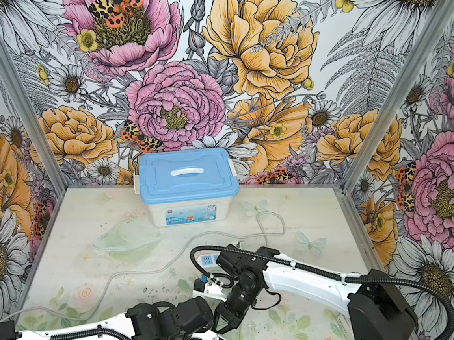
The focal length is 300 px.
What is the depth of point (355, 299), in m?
0.464
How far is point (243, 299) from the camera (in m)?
0.703
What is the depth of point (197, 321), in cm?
58.4
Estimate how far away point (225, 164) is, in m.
1.074
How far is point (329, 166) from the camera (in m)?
1.215
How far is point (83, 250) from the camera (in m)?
1.041
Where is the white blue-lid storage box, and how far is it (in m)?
(179, 187), 0.999 m
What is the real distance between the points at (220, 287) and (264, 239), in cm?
38.6
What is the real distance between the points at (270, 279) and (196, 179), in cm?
50.8
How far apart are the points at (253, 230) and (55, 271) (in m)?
0.699
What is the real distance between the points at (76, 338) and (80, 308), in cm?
47.6
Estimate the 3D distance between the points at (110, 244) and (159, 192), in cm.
27.2
